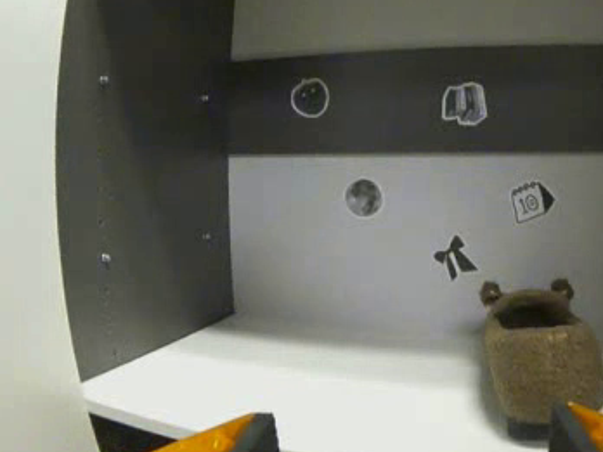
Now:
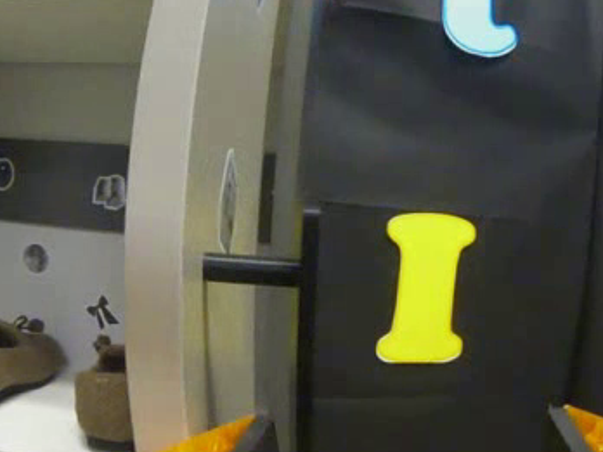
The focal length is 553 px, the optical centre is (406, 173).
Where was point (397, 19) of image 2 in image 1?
out of view
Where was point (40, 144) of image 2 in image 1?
[360, 57]
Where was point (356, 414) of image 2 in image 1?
out of view
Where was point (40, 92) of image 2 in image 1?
out of view
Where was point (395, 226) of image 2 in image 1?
out of view
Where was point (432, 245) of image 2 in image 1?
out of view
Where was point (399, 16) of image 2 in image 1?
out of view
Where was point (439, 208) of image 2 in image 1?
out of view
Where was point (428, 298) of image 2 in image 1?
out of view
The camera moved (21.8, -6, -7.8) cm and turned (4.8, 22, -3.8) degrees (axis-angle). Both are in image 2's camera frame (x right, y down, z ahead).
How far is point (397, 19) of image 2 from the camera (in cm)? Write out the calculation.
In image 1: out of view, so can't triangulate
Estimated depth ≈ 103.4 cm
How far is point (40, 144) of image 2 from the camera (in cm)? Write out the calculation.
In image 1: (360, 57)
Lens distortion: too large to triangulate
Estimated depth ≈ 60.6 cm
